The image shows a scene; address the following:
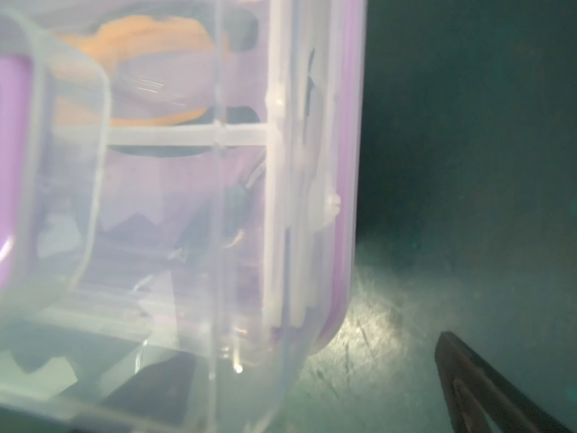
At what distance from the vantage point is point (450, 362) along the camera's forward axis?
0.083 m

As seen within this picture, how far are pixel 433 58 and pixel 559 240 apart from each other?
126 millimetres

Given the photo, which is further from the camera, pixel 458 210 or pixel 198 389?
pixel 198 389

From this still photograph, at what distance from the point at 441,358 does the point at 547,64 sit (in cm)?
16.5

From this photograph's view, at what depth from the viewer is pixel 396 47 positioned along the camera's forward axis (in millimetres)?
148

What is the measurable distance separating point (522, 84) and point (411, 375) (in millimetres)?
181

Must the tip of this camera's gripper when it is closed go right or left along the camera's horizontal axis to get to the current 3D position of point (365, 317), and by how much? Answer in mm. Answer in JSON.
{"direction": "right", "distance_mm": 44}

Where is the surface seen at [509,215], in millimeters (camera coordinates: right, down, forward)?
(134, 0, 135)

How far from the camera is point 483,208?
13.9cm

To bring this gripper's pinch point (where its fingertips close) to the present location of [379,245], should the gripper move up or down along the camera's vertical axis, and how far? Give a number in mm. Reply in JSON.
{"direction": "up", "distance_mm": 32}

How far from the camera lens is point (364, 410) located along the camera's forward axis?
0.165 meters

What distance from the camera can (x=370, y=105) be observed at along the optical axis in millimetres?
154

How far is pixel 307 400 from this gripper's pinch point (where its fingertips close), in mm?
109

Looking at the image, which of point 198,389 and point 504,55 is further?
point 198,389

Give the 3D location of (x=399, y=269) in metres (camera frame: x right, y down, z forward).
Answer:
(0.073, 0.032, 0.154)

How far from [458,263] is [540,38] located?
0.429ft

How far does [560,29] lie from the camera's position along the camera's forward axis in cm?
12.4

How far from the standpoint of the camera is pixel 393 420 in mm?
159

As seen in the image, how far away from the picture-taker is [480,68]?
0.136m

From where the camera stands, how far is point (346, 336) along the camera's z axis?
0.544ft

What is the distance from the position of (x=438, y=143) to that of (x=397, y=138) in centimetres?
2.5

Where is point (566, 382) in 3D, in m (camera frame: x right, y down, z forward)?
(0.165, 0.092, 0.131)

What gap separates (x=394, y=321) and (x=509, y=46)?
0.563 ft

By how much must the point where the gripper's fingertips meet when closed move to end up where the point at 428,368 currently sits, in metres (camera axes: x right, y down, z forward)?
(0.083, 0.043, 0.057)

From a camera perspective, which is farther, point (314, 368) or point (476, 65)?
point (314, 368)
